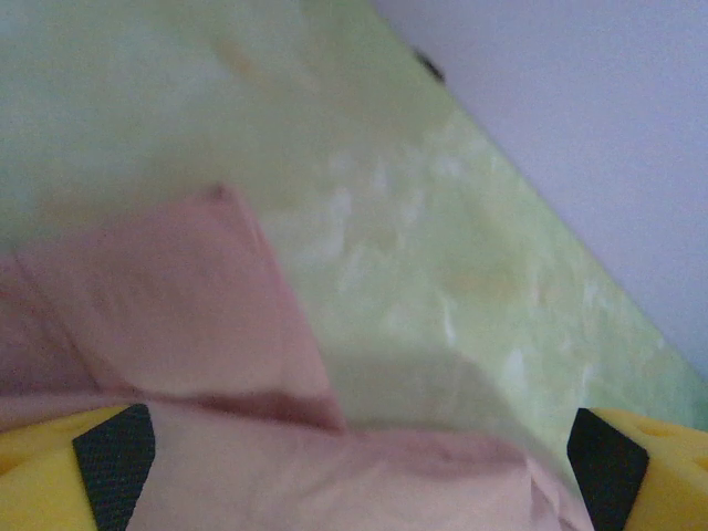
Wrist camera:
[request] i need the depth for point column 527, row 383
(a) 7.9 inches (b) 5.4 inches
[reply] a
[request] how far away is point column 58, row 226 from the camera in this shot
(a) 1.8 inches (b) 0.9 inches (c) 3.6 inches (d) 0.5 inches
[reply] c
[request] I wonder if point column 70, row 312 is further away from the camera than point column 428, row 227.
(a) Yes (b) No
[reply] b
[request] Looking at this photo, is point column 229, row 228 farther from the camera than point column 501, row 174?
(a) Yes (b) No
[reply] b
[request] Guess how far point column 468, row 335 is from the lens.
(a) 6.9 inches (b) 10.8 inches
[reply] a
